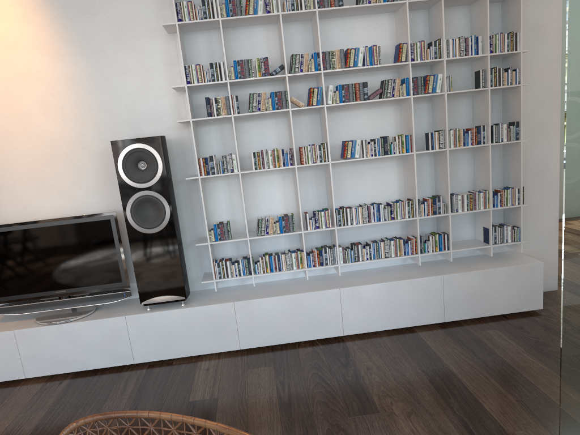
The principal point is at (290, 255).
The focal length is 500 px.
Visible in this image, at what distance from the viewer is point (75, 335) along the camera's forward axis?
2.95 m

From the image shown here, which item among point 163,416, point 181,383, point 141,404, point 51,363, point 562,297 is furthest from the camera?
point 51,363

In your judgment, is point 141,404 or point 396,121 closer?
point 141,404

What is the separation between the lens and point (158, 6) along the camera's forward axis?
2.92 metres

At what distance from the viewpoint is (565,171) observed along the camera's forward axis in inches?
41.1

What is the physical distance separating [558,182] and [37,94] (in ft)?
11.0

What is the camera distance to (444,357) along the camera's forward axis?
2718mm

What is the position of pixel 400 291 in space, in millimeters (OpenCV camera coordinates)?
(677, 225, 3063)

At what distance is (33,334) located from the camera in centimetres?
292

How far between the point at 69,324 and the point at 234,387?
107 centimetres

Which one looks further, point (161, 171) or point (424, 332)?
point (424, 332)

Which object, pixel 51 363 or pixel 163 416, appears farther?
pixel 51 363

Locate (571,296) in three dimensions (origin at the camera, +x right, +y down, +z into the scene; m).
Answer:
(0.60, 0.09, 1.08)

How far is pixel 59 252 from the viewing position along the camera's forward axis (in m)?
2.99

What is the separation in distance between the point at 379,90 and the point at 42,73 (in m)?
1.99

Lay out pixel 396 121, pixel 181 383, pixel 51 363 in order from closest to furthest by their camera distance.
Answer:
1. pixel 181 383
2. pixel 51 363
3. pixel 396 121

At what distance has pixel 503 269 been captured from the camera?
3088 mm

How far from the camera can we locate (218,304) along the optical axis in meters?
2.98

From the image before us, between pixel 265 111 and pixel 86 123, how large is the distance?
1.09 metres

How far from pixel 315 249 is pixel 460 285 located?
3.02 feet

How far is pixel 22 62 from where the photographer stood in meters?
2.93

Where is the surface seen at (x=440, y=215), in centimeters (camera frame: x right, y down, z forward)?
(94, -25, 311)

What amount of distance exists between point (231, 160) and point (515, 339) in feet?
6.32
